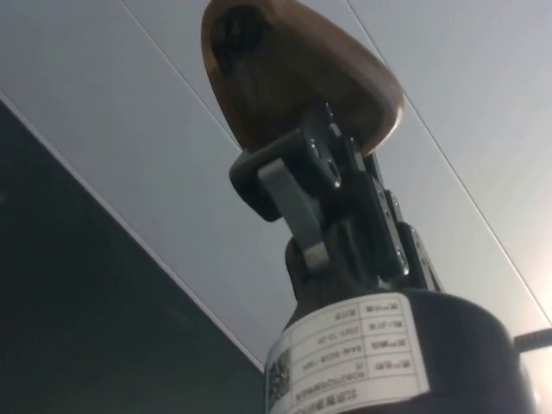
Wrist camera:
[request] Please verify whether the lens is less than 3 feet from the surface at <188, 159>. Write 1 for yes and 0 for no.
[reply] 0
[request] Give an estimate of the distance between the surface at <188, 159> and the surface at <162, 394>. (Unit: feet) Leave out the unit.
[reply] 1.9
[request] Tell me how far into the scene the surface at <162, 394> sits, measured from the camera. (Unit: feet) Leave out the unit.
[reply] 4.3
[request] For the log: distance between the surface at <465, 185> and the surface at <36, 24> (feet)? Leave out the unit.
[reply] 3.4
[request] Give the 3D distance separating the surface at <429, 155> and the surface at <166, 78>. (Unit: feet) Leave out the unit.
[reply] 2.1
[request] Depth estimate for the surface at <465, 185>, please. (Unit: feet) Leave out the unit.
[reply] 4.0
[request] distance camera the surface at <166, 78>
(Unit: feet) Leave out the unit.
[reply] 4.0
